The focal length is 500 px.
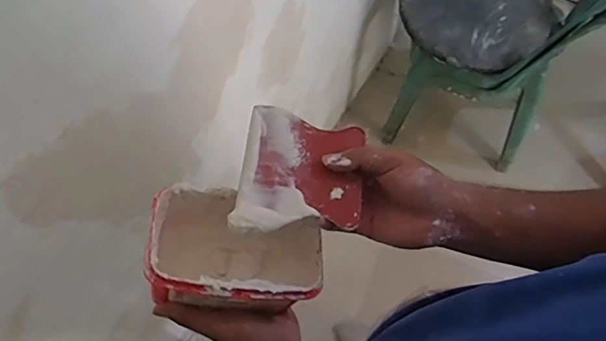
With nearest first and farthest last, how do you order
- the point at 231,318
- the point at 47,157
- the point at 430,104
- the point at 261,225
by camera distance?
the point at 261,225 → the point at 231,318 → the point at 47,157 → the point at 430,104

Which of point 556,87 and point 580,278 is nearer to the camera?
point 580,278

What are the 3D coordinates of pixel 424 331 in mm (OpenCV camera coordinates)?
(103, 135, 425)

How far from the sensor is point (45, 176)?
610 millimetres

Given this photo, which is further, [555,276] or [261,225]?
[261,225]

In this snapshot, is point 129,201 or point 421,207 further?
point 129,201

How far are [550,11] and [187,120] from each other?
1.031 m

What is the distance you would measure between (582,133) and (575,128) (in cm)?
3.0

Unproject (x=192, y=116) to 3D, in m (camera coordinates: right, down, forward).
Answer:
(-0.191, -0.094, 0.873)

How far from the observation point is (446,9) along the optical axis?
1.322m

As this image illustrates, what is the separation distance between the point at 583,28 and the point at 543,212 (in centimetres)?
85.0

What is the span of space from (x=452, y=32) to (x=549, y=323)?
42.26 inches

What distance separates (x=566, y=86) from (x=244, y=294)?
1.788m

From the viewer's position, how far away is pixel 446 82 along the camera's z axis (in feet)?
4.683

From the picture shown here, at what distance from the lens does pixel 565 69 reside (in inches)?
73.73

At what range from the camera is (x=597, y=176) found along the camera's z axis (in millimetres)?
1749

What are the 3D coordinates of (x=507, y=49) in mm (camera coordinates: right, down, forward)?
(525, -310, 1296)

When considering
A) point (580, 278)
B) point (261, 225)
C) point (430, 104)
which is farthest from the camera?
point (430, 104)

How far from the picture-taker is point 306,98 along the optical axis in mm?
1322

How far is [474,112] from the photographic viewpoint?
1.812 m

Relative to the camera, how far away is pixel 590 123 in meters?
1.825

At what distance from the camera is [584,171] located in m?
1.749

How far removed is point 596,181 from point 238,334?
1.683 metres
